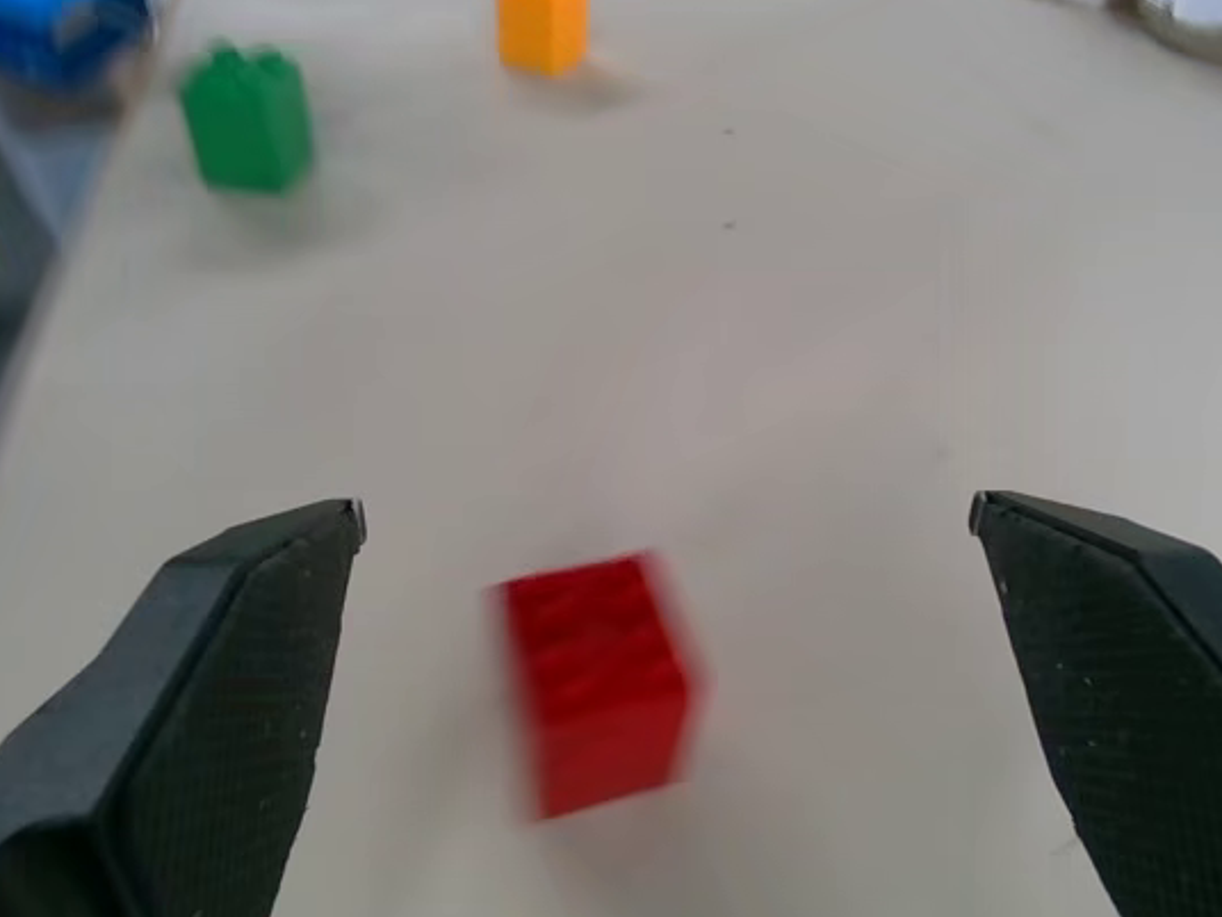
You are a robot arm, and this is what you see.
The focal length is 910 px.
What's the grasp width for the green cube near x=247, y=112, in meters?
0.040 meters
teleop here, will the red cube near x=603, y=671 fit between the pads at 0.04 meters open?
yes
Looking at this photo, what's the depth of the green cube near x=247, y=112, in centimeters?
30.3 centimeters
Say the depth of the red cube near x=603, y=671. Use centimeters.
15.5 centimeters
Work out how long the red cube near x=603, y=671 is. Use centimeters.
4.4 centimeters
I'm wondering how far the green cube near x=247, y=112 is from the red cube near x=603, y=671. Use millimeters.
245 millimeters
